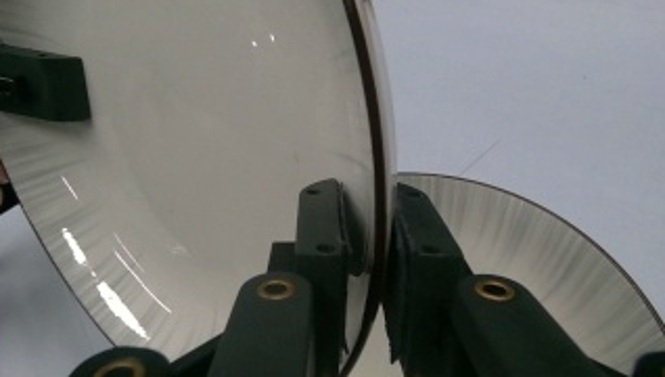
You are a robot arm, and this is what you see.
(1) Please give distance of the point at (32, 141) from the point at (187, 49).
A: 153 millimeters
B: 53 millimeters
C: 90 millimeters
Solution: C
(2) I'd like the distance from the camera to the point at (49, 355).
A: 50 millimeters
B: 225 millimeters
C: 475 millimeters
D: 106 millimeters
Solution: B
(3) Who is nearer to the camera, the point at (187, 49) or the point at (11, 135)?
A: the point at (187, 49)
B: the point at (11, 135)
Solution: A
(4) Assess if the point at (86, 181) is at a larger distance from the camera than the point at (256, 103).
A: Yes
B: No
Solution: A
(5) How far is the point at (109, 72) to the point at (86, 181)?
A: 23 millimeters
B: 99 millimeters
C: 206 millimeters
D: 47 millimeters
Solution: D
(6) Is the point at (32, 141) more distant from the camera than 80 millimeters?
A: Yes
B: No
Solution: A
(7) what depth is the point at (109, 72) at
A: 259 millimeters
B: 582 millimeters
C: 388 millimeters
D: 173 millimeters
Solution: D
